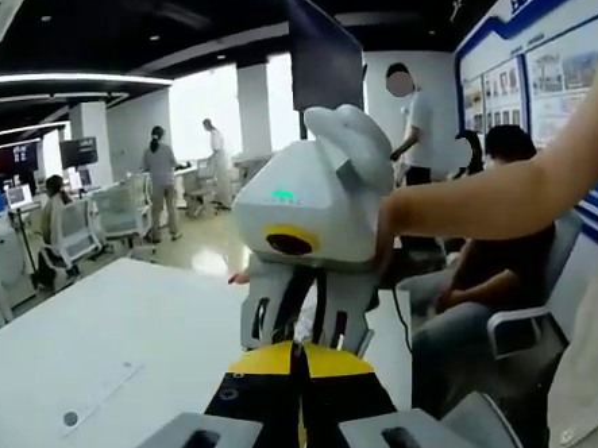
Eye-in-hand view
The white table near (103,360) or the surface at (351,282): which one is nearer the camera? surface at (351,282)
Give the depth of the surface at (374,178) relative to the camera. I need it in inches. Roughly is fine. 5
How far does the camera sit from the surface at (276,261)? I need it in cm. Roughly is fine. 18
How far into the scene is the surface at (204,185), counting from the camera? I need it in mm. 4508
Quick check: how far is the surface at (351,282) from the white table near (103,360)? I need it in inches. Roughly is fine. 27
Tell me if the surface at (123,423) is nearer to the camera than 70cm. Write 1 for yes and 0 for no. 1
